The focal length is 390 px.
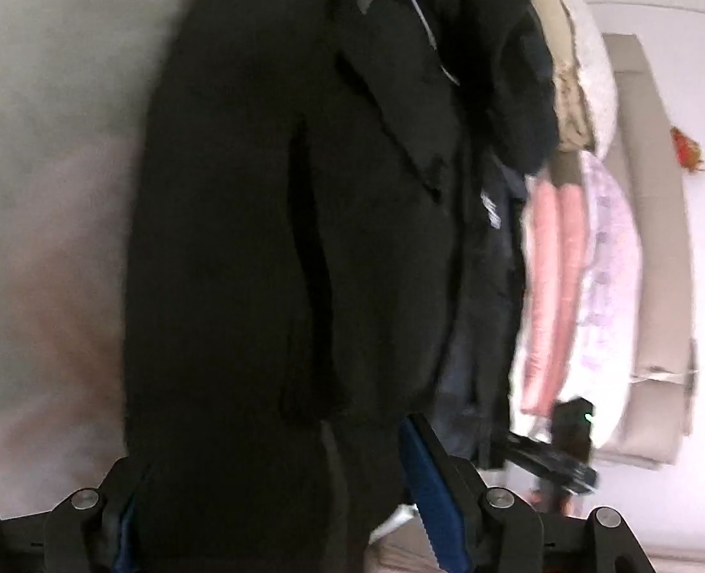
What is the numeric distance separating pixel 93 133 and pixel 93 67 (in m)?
0.020

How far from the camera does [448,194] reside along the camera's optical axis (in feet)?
0.859

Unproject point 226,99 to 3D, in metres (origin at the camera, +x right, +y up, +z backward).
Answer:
(-0.036, 0.058, -0.105)

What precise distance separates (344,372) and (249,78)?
0.379 ft

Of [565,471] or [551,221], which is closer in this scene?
[565,471]

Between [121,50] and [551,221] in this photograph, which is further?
[551,221]

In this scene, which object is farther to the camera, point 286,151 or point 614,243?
point 614,243

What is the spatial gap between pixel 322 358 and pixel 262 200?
6.2 centimetres

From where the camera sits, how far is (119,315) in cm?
9.3

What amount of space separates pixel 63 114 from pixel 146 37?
0.038 m

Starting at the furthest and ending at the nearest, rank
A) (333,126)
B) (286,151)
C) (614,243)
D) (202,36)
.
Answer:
(614,243) > (333,126) > (286,151) > (202,36)

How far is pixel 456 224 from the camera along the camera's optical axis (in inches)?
10.93

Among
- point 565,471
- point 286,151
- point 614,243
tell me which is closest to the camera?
point 286,151

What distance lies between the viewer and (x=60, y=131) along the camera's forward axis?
7.3 cm

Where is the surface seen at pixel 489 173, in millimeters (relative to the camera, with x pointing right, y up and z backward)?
(145, 119, -384)

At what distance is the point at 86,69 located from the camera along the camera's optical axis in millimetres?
76

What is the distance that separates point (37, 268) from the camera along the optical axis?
2.82 inches

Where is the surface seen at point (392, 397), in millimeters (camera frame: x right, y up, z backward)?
(21, -55, -192)

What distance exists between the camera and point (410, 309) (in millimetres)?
206

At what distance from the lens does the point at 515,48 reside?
240 millimetres

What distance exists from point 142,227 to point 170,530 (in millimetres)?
79

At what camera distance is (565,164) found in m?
1.304

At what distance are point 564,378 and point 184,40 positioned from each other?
0.881 metres
